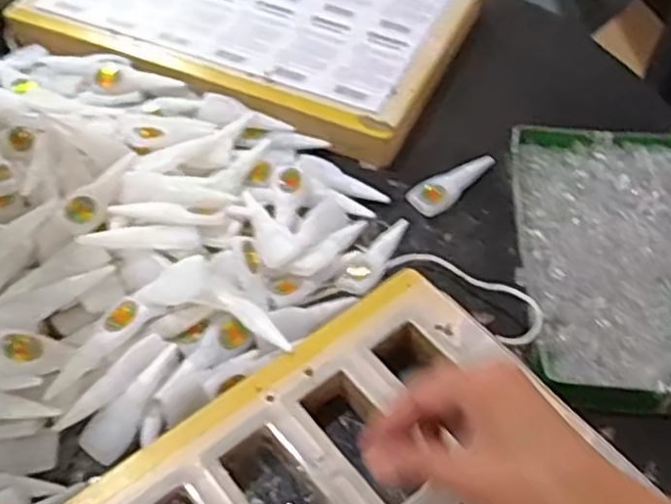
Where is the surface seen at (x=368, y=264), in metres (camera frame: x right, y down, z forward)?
(0.026, 0.010, 0.587)

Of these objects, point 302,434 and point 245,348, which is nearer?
point 302,434

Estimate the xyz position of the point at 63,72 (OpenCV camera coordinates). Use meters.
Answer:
(-0.256, -0.168, 0.695)

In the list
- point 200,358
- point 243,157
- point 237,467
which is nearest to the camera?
point 237,467

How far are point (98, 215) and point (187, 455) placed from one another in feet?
0.655

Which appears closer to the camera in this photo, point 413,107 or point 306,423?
point 306,423

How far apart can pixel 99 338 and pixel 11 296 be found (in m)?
0.072

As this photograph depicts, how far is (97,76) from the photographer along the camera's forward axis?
687mm

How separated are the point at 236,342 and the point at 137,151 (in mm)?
192

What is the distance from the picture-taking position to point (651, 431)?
0.518 metres

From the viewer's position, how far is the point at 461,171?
0.647 meters

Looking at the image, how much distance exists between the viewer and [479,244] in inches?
24.03

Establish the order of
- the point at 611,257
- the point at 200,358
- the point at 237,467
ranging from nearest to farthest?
the point at 237,467, the point at 200,358, the point at 611,257

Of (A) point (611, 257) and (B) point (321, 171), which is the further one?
(B) point (321, 171)

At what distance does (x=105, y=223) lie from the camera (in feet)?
1.829

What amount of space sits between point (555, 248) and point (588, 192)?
7.9 cm

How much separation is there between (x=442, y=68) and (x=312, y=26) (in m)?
0.135

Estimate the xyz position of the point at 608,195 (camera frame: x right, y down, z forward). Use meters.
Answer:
(0.231, -0.048, 0.629)

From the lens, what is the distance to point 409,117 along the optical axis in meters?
0.670

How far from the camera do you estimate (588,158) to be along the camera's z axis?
0.656 meters

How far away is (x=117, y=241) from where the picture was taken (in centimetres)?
54.2

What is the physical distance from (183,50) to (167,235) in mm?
241

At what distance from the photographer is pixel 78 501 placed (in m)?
0.448
